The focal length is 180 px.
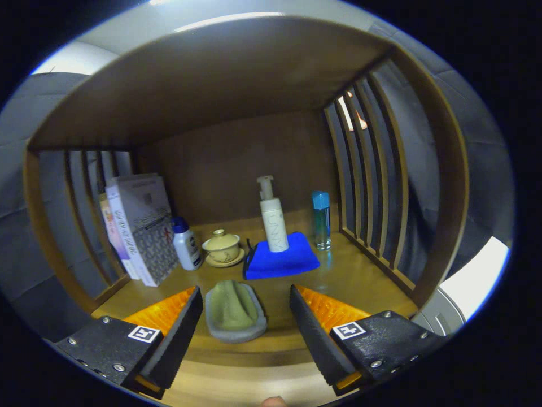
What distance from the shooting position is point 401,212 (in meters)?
0.204

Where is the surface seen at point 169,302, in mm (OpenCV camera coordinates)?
(-69, 81, 98)

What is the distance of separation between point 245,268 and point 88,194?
369mm

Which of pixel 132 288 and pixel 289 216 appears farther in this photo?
pixel 289 216

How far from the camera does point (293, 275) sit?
311 millimetres

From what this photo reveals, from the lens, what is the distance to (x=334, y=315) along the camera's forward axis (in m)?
0.090

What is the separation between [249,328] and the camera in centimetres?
16.7

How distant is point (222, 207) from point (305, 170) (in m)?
0.235

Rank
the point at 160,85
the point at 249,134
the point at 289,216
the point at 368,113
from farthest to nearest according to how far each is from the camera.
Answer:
the point at 289,216 → the point at 249,134 → the point at 368,113 → the point at 160,85

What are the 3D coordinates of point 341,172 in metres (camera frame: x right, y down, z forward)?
(0.166, -0.083, 0.404)

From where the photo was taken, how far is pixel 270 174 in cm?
44.8

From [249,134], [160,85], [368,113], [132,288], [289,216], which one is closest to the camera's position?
[160,85]

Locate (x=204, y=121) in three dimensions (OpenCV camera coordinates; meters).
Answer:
(-0.147, -0.221, 0.373)

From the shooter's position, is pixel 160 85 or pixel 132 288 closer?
pixel 160 85

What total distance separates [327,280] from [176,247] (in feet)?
0.981

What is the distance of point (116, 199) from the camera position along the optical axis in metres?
0.243

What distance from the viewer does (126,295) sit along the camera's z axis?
9.60 inches

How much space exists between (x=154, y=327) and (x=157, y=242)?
1.057 feet

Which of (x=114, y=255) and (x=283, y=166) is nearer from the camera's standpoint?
(x=114, y=255)

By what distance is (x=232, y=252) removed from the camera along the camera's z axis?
1.189ft

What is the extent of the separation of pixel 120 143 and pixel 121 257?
314 millimetres

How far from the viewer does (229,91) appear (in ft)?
0.809

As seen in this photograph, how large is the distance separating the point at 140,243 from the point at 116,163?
0.257m
